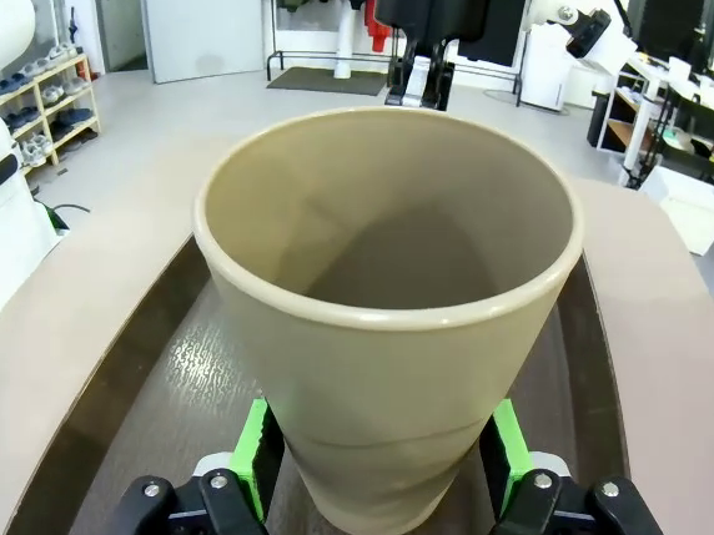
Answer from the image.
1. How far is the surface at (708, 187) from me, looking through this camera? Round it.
Its depth is about 180 centimetres.
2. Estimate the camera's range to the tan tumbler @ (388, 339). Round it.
Looks like 6 centimetres.
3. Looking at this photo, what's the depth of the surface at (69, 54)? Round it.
240 centimetres or so.
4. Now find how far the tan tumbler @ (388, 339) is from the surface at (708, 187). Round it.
They're about 253 centimetres apart.
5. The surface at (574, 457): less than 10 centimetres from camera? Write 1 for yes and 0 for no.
0
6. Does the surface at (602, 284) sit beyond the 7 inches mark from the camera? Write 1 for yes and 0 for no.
1
